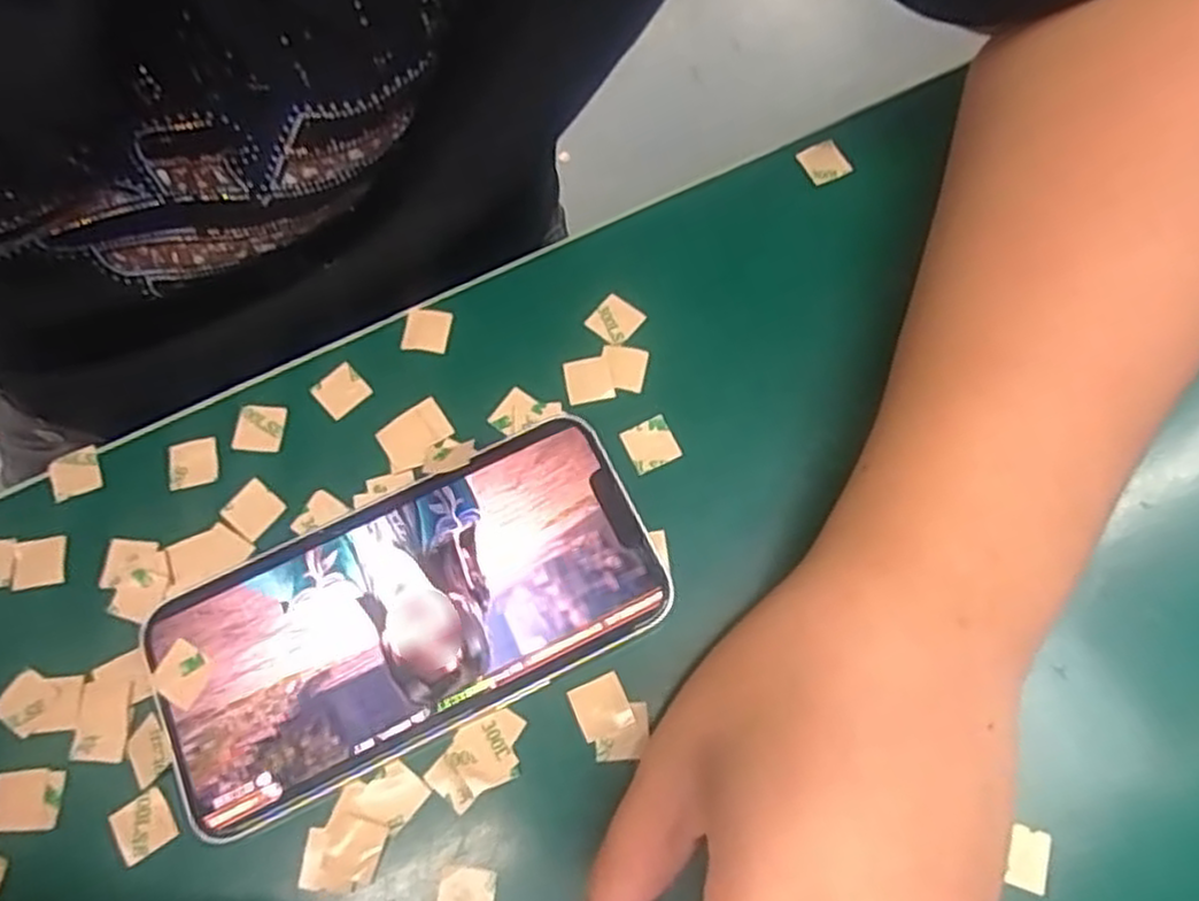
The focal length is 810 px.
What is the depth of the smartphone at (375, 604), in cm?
23.6
